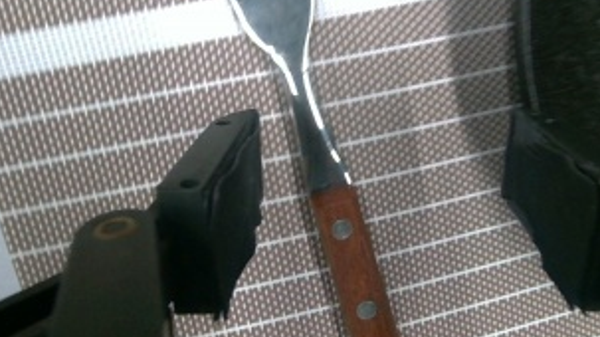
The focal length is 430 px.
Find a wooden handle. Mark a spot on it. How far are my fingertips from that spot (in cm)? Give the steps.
Where the fingertips would meet: pixel (379, 138), depth ≈ 11.2 cm
Wooden handle: pixel (345, 236), depth ≈ 12.4 cm
Forward = object depth - fingertip depth = 12.4 - 11.2 = 1.2 cm
Right of the fingertips ≈ -0.9 cm
Down from the fingertips ≈ 2.9 cm
Total distance = sqrt(forward^2 + right^2 + down^2) = sqrt(1.2^2 + (-0.9)^2 + 2.9^2) = 3.3 cm
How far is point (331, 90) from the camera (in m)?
0.128
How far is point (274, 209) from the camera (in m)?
0.132
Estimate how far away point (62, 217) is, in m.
0.125
